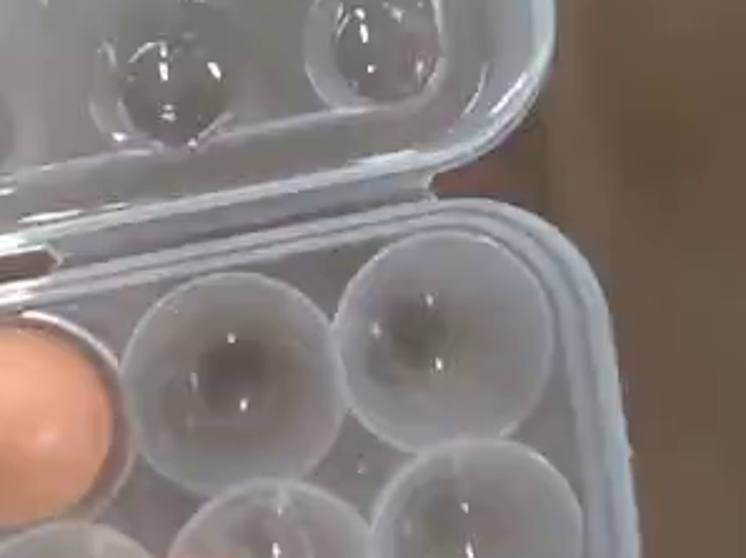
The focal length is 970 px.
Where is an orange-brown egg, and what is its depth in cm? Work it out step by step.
Location: (6, 426)
Edges: (7, 329), (7, 526)
Span in the image = 526 - 329 = 197 px
Physical span: about 4.0 cm
Depth = focal length * physical span / span in the image = 970 * 4.0 / 197 = 19.7 cm
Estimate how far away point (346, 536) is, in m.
0.224
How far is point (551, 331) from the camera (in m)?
0.212
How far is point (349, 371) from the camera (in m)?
0.220
